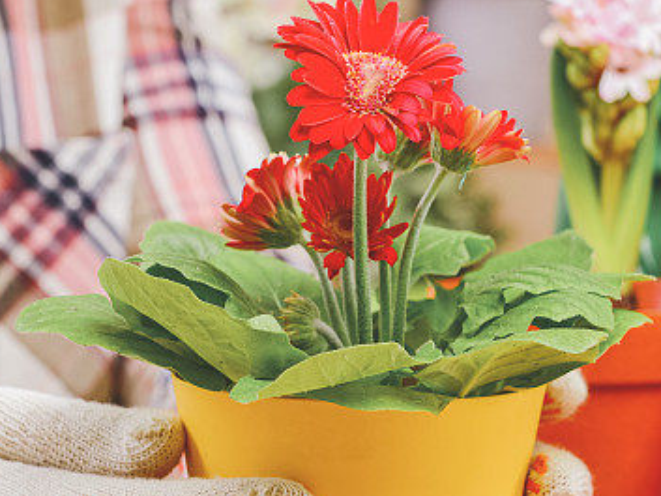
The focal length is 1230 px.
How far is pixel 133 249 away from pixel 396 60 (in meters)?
0.64

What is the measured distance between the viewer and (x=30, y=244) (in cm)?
95

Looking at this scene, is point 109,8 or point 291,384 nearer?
point 291,384

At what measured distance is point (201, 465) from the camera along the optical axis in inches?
19.7

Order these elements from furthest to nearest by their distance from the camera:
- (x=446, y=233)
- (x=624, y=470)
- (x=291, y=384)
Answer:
(x=624, y=470) > (x=446, y=233) > (x=291, y=384)

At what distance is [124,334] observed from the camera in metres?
0.48

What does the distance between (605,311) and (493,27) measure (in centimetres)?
127

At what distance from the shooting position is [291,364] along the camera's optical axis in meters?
0.45

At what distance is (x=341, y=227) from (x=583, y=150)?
30 centimetres

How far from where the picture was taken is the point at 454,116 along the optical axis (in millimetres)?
433

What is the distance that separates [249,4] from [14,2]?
2.30ft

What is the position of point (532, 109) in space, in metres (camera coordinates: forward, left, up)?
(1.66, -0.27, 0.19)

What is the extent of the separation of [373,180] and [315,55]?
0.16 ft

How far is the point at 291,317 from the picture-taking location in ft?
1.48

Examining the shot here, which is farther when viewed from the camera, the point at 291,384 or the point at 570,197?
the point at 570,197

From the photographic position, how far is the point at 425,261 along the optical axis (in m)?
0.52

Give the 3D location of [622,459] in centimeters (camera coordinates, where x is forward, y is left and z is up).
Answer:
(66, -16, -12)

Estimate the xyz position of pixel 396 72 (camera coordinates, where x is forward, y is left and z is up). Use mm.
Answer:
(417, -22, 59)

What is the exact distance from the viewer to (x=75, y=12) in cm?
104

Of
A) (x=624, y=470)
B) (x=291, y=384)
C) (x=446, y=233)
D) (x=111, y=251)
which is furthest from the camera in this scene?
(x=111, y=251)

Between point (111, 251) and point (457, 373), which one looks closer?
point (457, 373)

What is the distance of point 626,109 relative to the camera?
0.66 meters

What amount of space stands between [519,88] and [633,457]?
104cm
